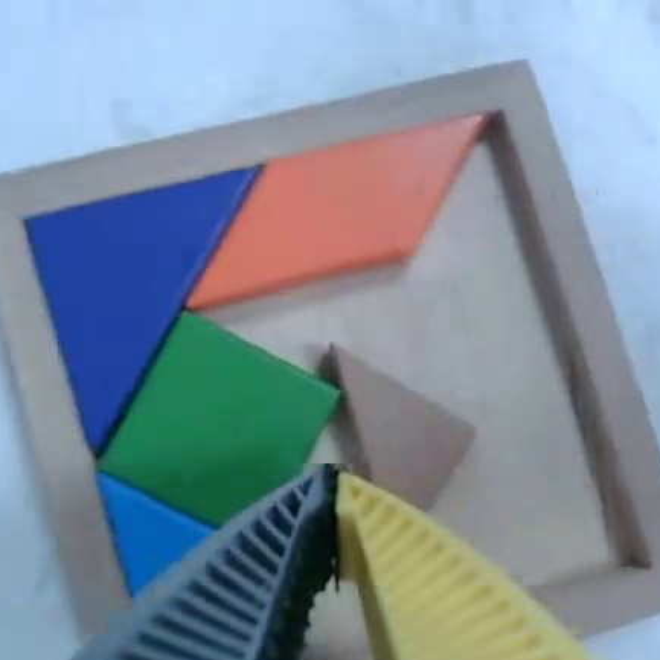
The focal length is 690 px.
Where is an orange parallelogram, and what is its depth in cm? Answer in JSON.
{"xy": [339, 206], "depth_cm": 14.5}
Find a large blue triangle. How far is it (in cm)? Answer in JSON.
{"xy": [119, 281], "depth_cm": 13.9}
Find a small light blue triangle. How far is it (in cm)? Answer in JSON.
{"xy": [150, 526], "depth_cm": 13.6}
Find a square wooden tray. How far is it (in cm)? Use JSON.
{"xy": [578, 305], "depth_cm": 15.2}
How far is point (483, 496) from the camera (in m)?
0.15
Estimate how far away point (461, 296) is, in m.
0.15
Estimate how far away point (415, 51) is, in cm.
15.9
